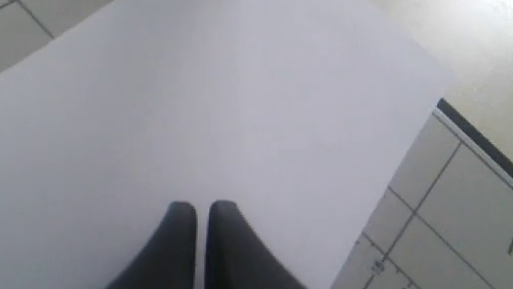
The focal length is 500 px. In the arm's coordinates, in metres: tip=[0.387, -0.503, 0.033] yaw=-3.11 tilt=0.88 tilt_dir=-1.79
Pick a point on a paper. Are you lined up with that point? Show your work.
Paper: pixel (191, 77)
Spot straight below the gripper: (199, 274)
Offset right in the image ~ -0.004 m
Offset up in the image ~ 0.062 m
Image right, in the arm's axes = (cos(yaw), sin(yaw)) = (cos(-3.11), sin(-3.11)) = (-1.000, -0.032)
Image up, in the arm's axes = (-sin(yaw), cos(yaw)) = (0.032, -1.000)
Move = offset right * image right + offset up * image up = -0.004 * (-1.000, -0.032) + 0.062 * (0.032, -1.000) = (0.006, -0.062) m
New position = tip + move = (0.387, -0.503) + (0.006, -0.062) = (0.393, -0.565) m
Length of the move = sqrt(0.006**2 + (-0.062)**2) = 0.062 m
Lined up (within 0.02 m)? 0.062 >= 0.02, so no
